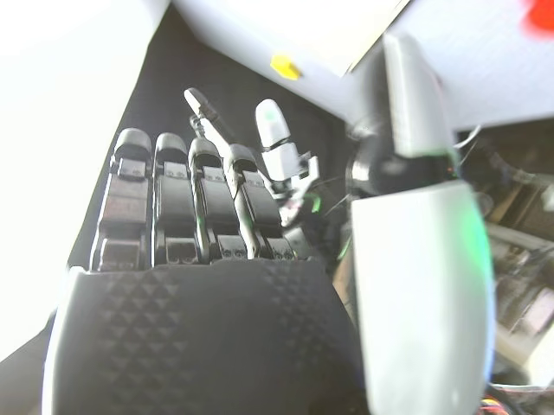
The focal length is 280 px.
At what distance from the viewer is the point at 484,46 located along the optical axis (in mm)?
259

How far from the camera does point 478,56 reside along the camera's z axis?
27.7 cm

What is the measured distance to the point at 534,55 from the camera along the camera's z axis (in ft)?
0.78

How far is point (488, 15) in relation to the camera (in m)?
0.22

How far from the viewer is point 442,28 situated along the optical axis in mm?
264

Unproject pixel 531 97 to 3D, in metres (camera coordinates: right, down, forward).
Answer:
(0.289, -0.144, 0.296)

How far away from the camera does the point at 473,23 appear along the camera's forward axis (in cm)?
23.9

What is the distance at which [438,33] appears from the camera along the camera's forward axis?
0.28m

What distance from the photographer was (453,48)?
287 mm

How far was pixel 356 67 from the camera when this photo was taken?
17.01 inches
